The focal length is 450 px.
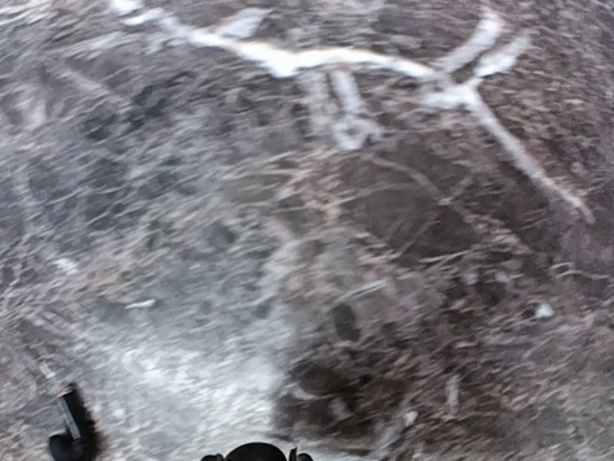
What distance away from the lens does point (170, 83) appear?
0.380 ft

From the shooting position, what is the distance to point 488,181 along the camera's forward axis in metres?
0.10

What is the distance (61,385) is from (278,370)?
0.08m

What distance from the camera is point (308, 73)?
109 mm

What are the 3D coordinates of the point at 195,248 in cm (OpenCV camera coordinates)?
(-3.0, 0.5, 11.7)

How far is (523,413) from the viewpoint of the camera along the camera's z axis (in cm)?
10.4

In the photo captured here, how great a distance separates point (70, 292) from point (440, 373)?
0.368ft

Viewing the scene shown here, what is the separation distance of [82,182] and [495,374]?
0.13m

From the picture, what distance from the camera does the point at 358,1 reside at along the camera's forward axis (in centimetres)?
10.6

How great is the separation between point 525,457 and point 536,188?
0.07m

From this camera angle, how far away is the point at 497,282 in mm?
104

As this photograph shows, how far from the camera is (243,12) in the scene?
0.365 ft

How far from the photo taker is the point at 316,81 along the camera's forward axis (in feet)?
0.36

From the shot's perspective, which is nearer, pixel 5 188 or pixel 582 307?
pixel 582 307

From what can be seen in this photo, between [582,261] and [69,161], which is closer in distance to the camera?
[582,261]

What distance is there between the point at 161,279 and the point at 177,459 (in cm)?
5.8

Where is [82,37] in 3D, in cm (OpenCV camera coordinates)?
(-7.0, -6.3, 12.0)

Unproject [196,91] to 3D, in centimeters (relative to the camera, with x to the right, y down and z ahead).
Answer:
(-2.9, -3.8, 11.5)

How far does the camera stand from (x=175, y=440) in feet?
0.40

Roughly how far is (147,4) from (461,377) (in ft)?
0.45

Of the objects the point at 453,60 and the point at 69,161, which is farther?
the point at 69,161
